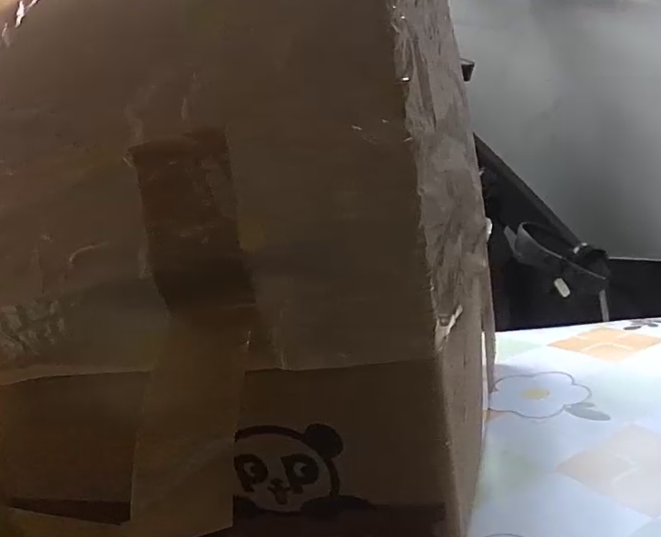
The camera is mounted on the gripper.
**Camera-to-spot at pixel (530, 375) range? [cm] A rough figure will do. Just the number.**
37

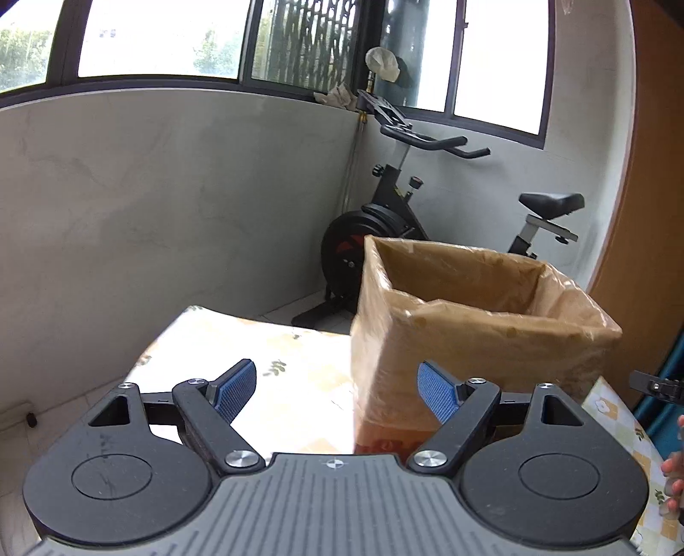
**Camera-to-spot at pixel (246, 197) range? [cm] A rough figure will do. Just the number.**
121

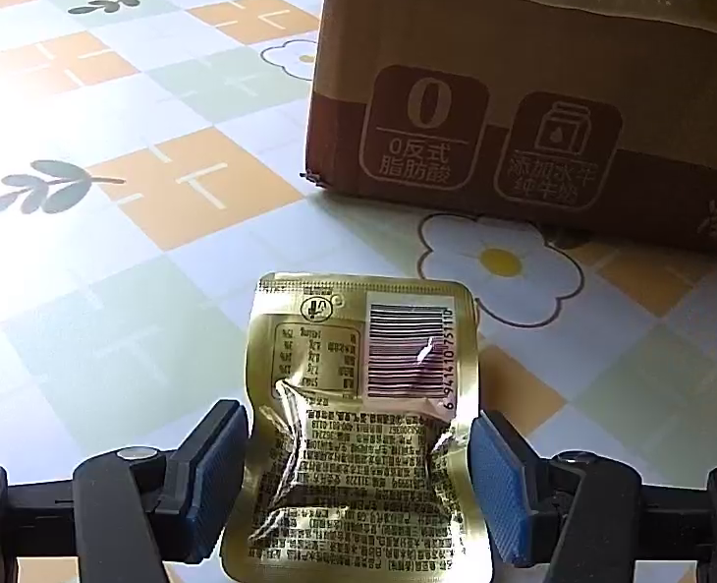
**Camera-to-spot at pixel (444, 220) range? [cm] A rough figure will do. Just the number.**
25

